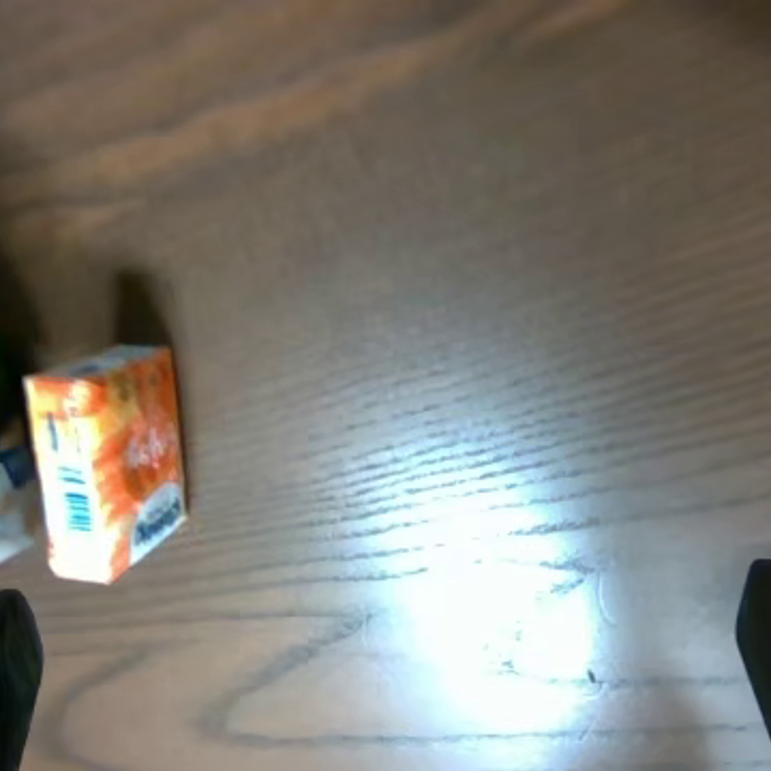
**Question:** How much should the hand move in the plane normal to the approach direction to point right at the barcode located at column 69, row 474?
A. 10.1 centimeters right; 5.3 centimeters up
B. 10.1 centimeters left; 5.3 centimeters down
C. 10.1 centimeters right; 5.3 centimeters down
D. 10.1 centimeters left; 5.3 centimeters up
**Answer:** B. 10.1 centimeters left; 5.3 centimeters down

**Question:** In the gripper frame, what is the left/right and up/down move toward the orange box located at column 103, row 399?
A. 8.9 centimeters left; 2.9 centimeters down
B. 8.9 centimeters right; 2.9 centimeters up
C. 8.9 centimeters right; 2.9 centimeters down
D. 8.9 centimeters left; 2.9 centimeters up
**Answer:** A. 8.9 centimeters left; 2.9 centimeters down

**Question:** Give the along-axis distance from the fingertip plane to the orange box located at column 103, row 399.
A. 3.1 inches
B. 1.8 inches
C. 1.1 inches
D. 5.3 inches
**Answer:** D. 5.3 inches

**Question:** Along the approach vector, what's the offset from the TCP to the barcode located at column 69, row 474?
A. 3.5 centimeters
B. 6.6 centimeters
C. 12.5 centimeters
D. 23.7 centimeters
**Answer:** C. 12.5 centimeters

